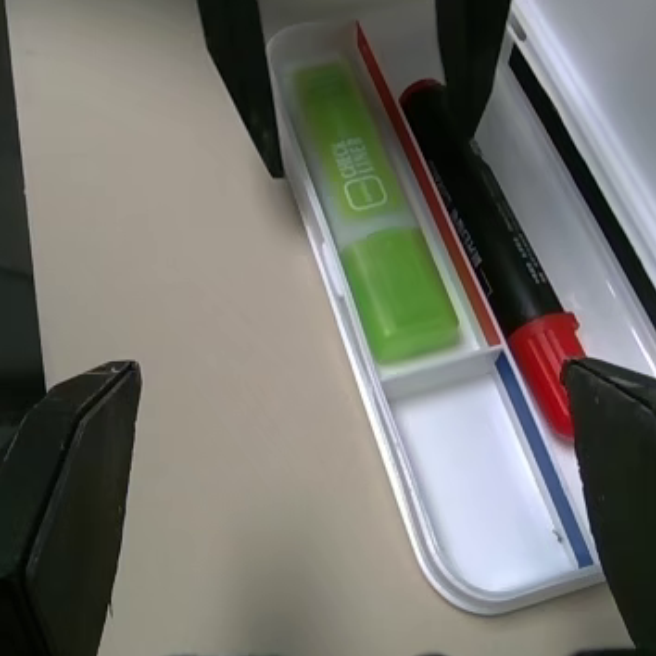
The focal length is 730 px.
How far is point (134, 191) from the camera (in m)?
0.24
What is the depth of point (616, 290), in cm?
21.0
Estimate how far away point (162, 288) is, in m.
0.23
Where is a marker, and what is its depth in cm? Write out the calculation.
Position in the image: (527, 308)
Edges: (474, 268), (528, 243)
Size in pixels = √((528 - 474)² + (268 - 243)²) = 60 px
Actual size ≈ 1.7 cm
Depth = focal length × actual size / size in pixels = 730 × 1.7 / 60 = 20.7 cm
